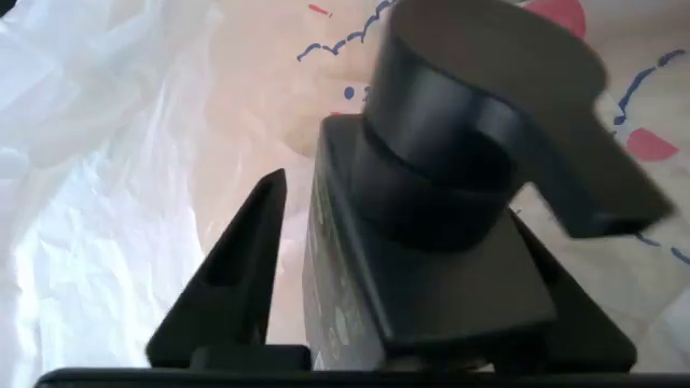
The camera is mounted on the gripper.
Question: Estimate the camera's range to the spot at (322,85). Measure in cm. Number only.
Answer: 21.3

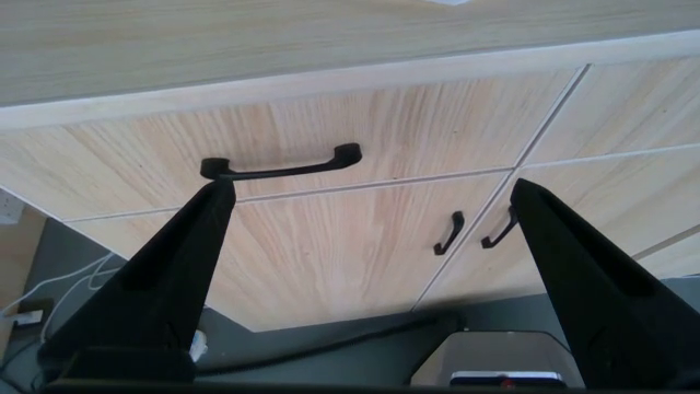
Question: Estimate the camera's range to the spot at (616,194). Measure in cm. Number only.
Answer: 46.3

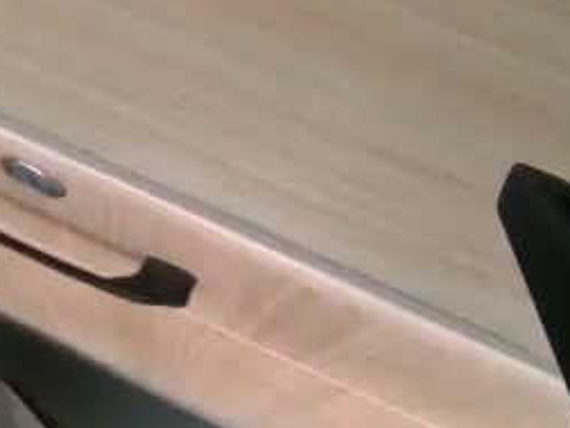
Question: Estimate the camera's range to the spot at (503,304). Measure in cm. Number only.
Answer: 22.3

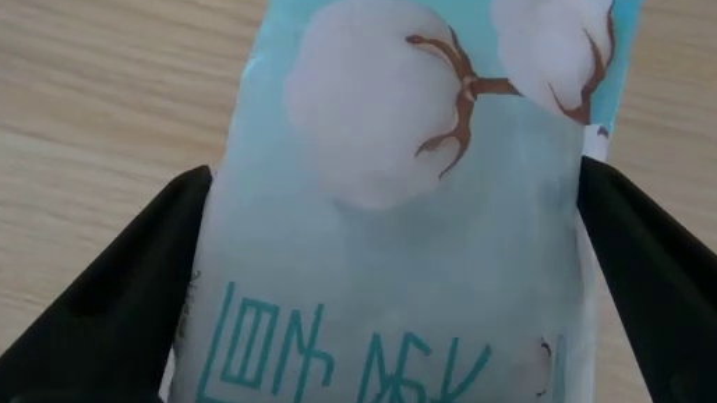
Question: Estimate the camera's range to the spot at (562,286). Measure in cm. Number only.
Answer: 9.3

